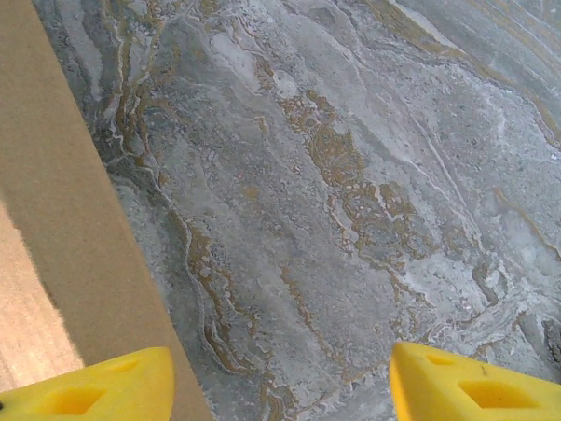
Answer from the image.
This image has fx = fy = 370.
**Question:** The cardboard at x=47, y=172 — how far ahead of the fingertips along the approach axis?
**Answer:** Roughly 3.7 cm.

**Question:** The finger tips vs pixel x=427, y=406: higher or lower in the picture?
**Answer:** Higher.

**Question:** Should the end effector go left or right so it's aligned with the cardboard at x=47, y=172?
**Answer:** Left.

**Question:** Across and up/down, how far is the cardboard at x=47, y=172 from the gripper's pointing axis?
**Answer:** Left by 7.1 cm, then up by 3.9 cm.

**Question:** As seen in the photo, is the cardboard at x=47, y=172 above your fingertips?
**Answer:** Yes.

